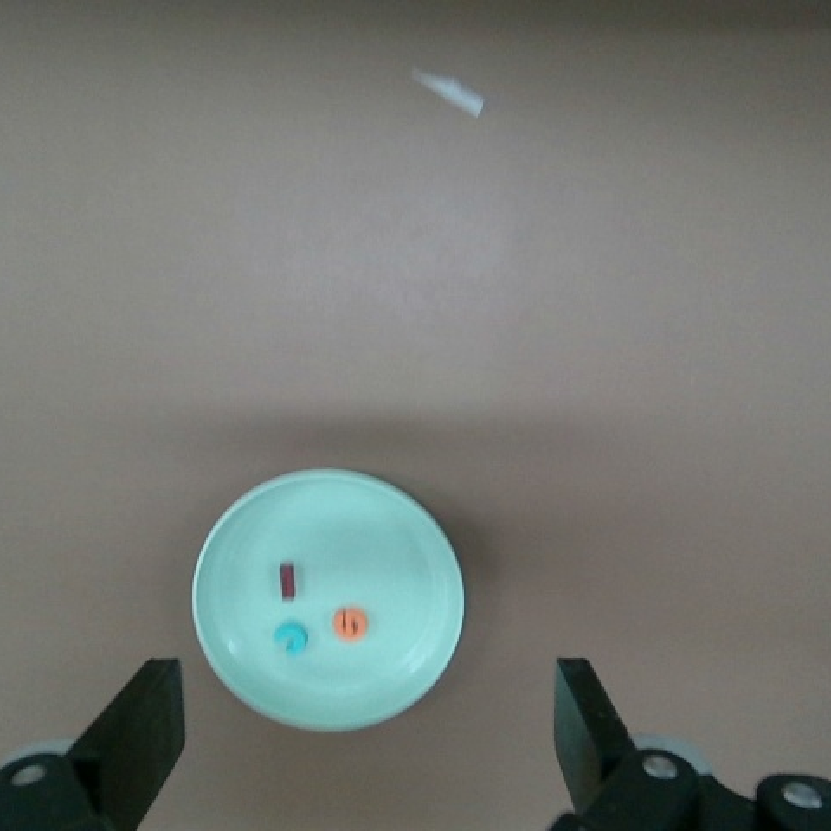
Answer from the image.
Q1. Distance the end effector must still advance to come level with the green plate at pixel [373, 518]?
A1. 33.2cm

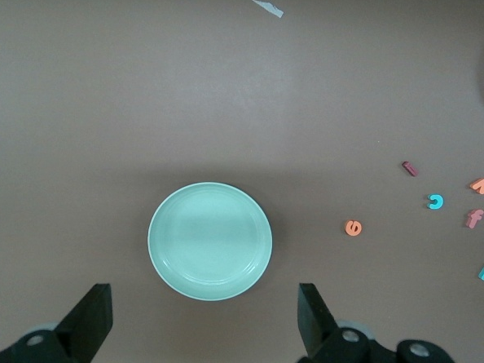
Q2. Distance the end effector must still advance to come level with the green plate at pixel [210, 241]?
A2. 35.0cm

